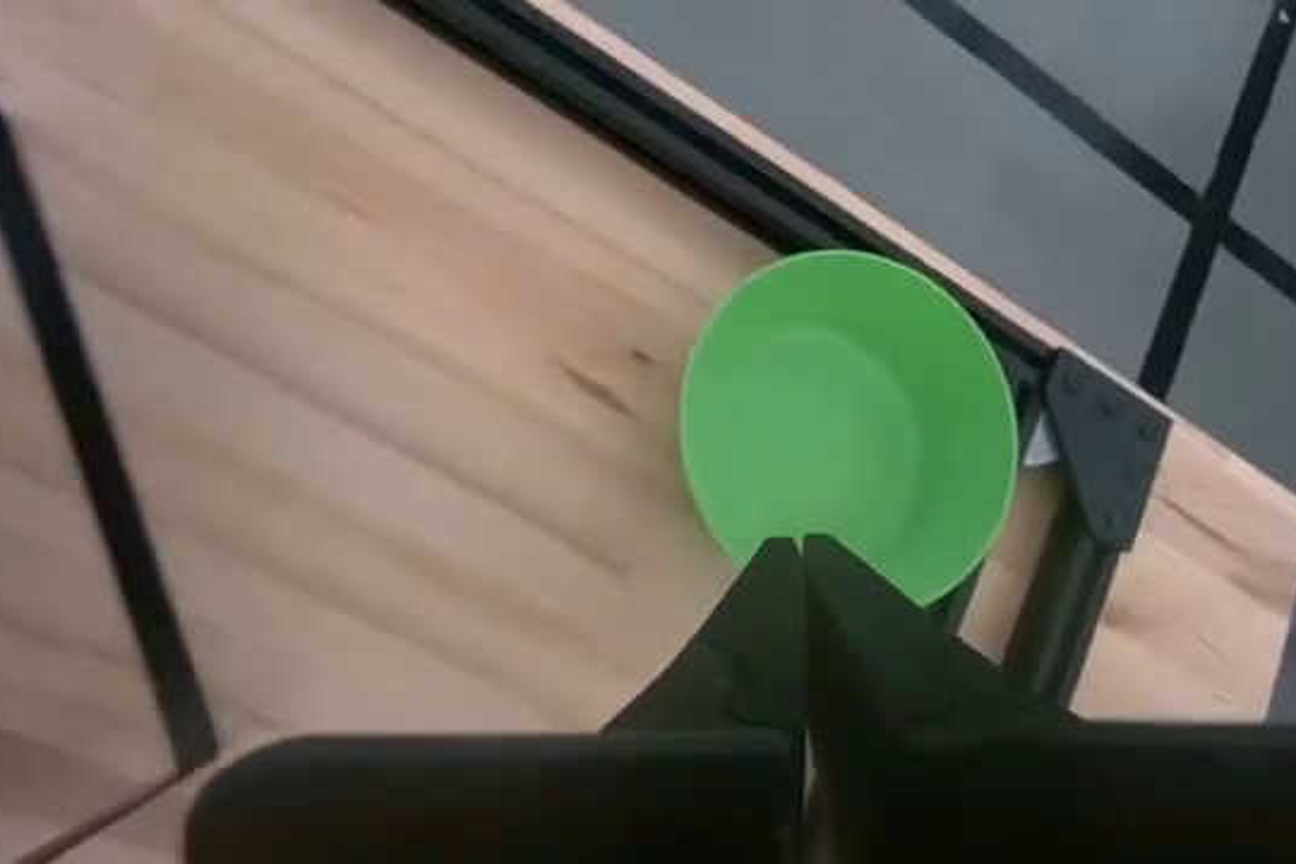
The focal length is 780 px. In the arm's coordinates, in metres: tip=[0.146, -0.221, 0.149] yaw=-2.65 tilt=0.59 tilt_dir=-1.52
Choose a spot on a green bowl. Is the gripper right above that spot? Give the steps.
Green bowl: pixel (846, 409)
Where the gripper would land: (626, 567)
Error right in the picture ≈ 0.081 m
Error up in the picture ≈ 0.059 m
Picture right, in the arm's axes = (cos(yaw), sin(yaw)) = (cos(-2.65), sin(-2.65)) = (-0.882, -0.472)
Picture up, in the arm's axes = (-sin(yaw), cos(yaw)) = (0.472, -0.882)
Move = error right · picture right + error up · picture up = 0.081 · (-0.882, -0.472) + 0.059 · (0.472, -0.882) = (-0.044, -0.090) m
Target = tip + move = (0.146, -0.221) + (-0.044, -0.090) = (0.102, -0.311) m
Distance to move = √((-0.044)² + (-0.090)²) = 0.100 m
Lined up (within 0.02 m)? 0.100 ≥ 0.02, so no
